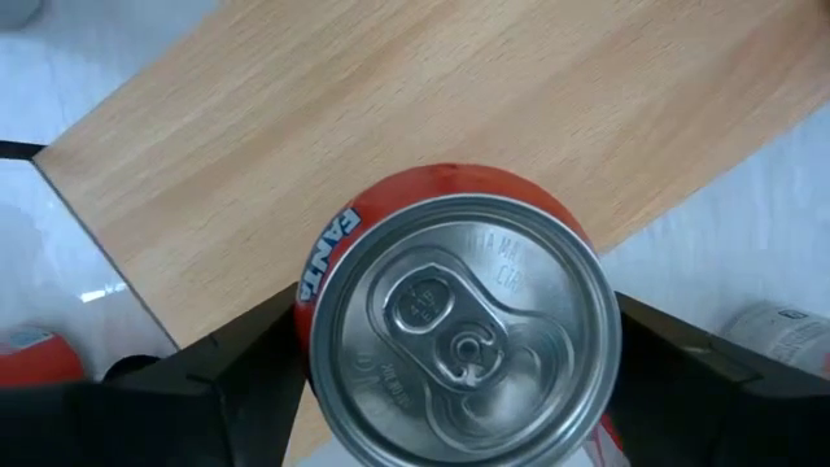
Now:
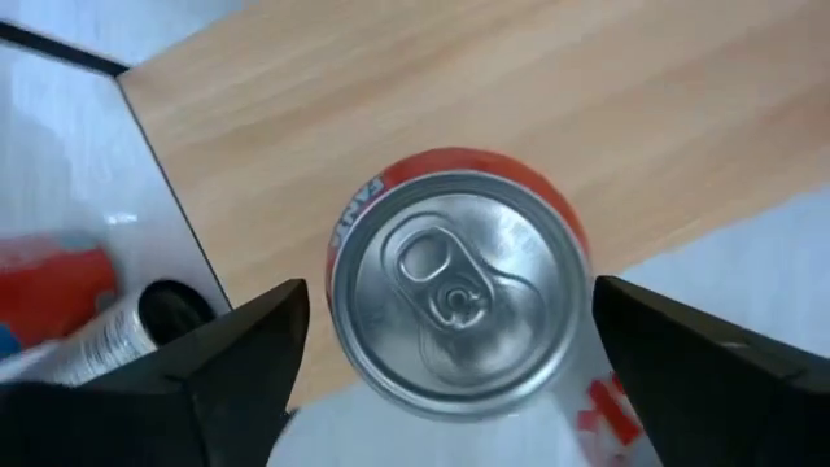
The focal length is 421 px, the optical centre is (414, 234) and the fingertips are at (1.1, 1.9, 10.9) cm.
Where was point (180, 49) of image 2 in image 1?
[91, 119]
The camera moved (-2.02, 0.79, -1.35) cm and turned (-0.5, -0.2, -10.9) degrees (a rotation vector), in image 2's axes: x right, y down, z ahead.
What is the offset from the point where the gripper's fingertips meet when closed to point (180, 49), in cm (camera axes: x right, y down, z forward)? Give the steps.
In image 1: (91, 119)
Lens distortion: small
Corrected for the turn = (91, 119) rotated by (0.5, 0.2, 10.9) degrees = (120, 56)
Disparity in x = 120 - 180 = -60 px
Pixels from centre = 120 - 414 = -294 px
Depth = (focal length × move right - pixels from centre × move ahead) / disparity = (421 × (-2.02) - (-294) × (-1.35)) / (-60) = (-850.42 - 396.9) / (-60) = -1247.32 / (-60) = 20.8 cm
Right of the camera ≈ -11.7 cm
Down from the camera ≈ -9.2 cm
Offset = (right, down, depth) - fingertips = (-11.7, -9.2, 20.8) - (1.1, 1.9, 10.9) = (-12.8, -11.1, 9.9) cm
Between the fingers? no
